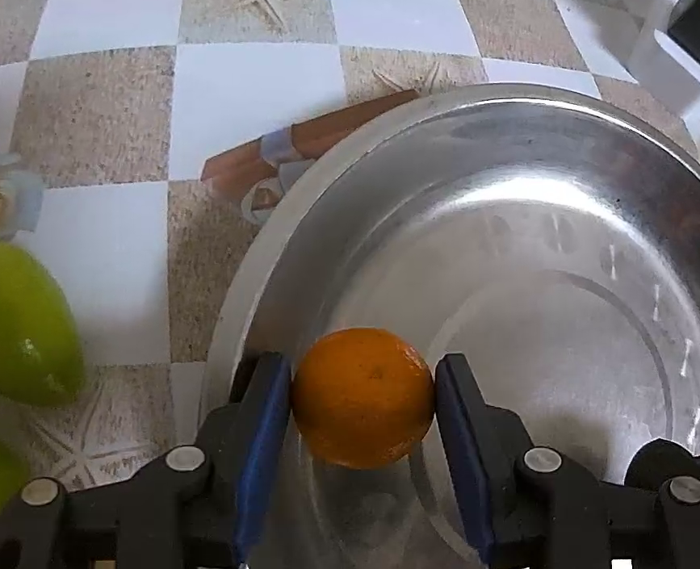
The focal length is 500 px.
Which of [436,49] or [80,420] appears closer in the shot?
[80,420]

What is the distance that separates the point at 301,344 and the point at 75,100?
12.8 cm

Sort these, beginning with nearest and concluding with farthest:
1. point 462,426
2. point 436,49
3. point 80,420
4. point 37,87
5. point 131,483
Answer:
point 131,483, point 462,426, point 80,420, point 37,87, point 436,49

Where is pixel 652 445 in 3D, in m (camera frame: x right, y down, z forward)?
(0.099, 0.056, 0.136)

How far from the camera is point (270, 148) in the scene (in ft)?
0.558

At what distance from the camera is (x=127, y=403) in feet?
0.455

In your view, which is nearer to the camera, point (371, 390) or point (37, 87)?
point (371, 390)

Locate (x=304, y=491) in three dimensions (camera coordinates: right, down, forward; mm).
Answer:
(-13, 62, 138)

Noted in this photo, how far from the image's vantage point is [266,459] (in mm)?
94

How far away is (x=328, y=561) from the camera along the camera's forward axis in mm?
133

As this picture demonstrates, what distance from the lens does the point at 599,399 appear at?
167 millimetres

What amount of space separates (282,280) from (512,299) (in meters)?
0.086

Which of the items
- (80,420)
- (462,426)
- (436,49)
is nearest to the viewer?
(462,426)

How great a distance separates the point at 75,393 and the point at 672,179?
231 mm

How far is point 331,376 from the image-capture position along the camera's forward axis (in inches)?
4.66

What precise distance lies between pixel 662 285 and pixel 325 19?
0.188m

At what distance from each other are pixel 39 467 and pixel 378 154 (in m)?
0.146

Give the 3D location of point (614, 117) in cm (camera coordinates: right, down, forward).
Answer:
(10.4, -6.3, 16.6)

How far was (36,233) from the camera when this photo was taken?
0.146 metres

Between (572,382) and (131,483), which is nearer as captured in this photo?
(131,483)

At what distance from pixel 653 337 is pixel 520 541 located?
151 millimetres

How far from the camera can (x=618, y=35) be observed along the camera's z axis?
0.775 ft

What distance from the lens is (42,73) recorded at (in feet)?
0.528
